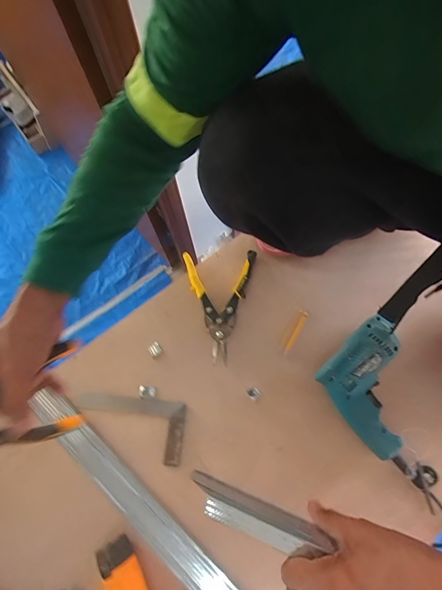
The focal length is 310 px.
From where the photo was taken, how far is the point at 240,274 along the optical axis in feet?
2.117

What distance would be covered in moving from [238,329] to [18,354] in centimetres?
35.9

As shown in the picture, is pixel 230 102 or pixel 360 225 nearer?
pixel 230 102

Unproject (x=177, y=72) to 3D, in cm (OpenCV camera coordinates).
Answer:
(-3.7, -18.8, 27.1)

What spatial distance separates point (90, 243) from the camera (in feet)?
1.179

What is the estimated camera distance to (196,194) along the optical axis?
104.7 cm

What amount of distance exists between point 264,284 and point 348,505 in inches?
15.68

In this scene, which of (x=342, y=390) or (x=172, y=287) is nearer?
(x=342, y=390)

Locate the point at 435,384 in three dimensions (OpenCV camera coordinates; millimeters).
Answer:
(371, 155, 536)

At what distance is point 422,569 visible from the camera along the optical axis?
0.238 meters

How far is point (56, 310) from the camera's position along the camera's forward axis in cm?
36.2

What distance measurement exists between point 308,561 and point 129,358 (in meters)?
0.418

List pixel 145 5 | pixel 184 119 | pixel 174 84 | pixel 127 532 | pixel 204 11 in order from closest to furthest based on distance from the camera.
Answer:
pixel 204 11 → pixel 174 84 → pixel 184 119 → pixel 127 532 → pixel 145 5

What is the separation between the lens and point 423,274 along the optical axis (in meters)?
0.372

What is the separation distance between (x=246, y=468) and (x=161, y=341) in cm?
26.9

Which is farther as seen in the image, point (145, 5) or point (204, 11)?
point (145, 5)

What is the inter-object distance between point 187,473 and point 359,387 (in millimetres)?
316

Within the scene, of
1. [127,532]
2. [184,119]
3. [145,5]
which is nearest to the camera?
[184,119]

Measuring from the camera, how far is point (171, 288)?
25.35 inches

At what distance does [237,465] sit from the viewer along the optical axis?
518 mm

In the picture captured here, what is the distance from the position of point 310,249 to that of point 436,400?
388 millimetres

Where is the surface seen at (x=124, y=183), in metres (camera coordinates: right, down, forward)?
(-0.111, -0.128, 0.364)

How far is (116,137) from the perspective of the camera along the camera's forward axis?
0.348 meters
